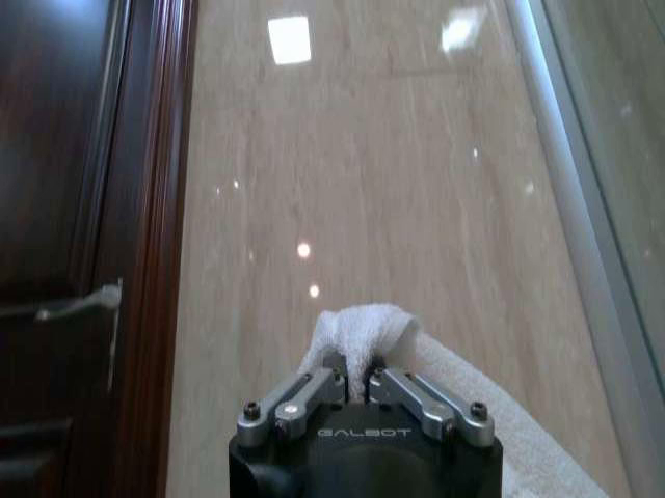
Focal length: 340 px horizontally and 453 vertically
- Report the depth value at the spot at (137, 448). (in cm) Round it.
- Roughly 35 cm from the viewpoint.
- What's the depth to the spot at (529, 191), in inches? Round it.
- The camera is 18 in from the spot at (529, 191).
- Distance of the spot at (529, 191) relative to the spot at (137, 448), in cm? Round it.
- roughly 53 cm
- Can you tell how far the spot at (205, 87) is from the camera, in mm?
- Depth: 512 mm.
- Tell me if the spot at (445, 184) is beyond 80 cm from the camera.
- No.
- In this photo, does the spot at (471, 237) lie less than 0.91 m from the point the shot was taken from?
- Yes.
